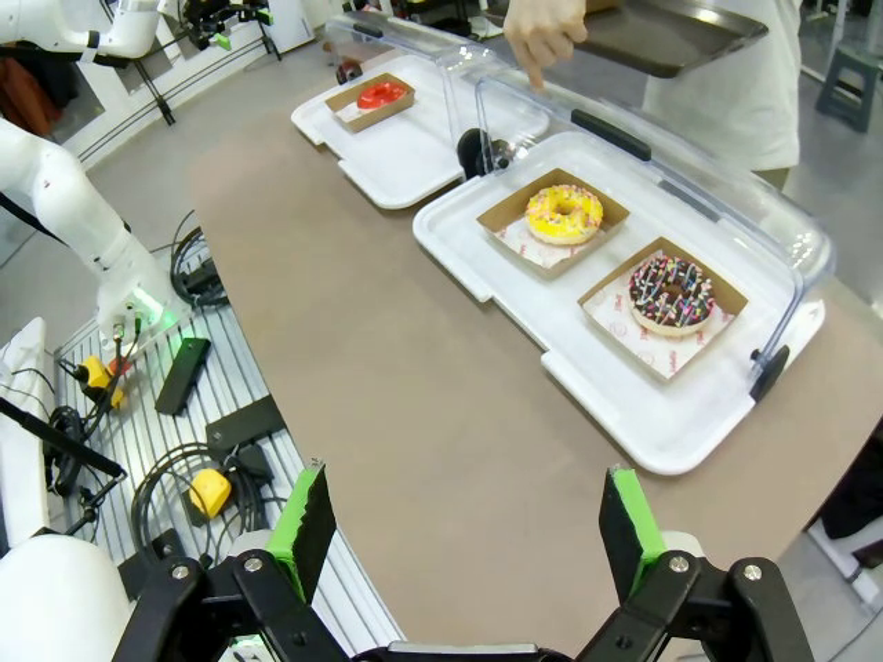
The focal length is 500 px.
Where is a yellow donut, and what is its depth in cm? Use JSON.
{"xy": [566, 214], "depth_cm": 59.8}
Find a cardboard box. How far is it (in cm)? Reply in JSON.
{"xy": [664, 355], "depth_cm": 47.7}
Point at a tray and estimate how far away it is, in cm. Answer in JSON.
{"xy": [669, 424], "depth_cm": 43.8}
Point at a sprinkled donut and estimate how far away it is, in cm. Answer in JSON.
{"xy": [672, 299], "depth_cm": 47.3}
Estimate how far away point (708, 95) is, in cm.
61.4
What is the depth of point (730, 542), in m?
0.370
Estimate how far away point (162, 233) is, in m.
2.404
